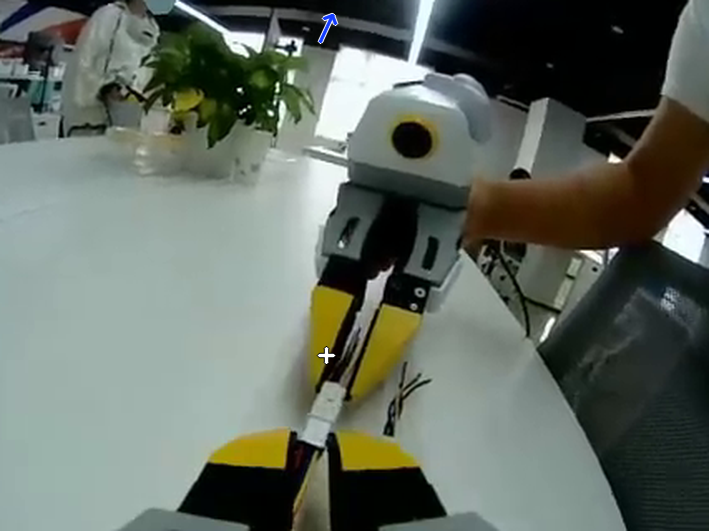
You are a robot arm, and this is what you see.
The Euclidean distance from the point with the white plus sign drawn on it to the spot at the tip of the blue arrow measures 5506 mm.
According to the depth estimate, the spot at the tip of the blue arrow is 4208 mm from the camera.
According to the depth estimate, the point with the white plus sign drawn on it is 151 mm from the camera.
